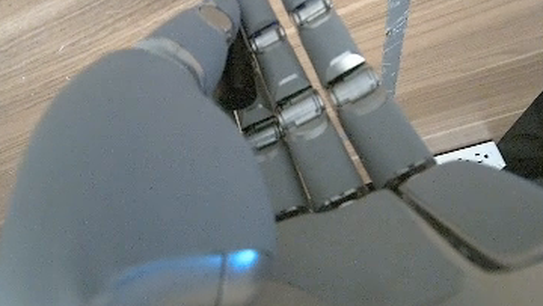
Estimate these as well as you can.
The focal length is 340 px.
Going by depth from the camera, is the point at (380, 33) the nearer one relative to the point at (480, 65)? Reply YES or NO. YES
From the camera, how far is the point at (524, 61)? The camera is 16.7 inches from the point at (524, 61).
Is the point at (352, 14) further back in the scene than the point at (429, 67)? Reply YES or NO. NO
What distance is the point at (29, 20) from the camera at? Its depth is about 8.5 inches.
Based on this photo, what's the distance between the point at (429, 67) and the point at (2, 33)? ~15.9 inches
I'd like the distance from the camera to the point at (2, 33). It's about 8.7 inches away.
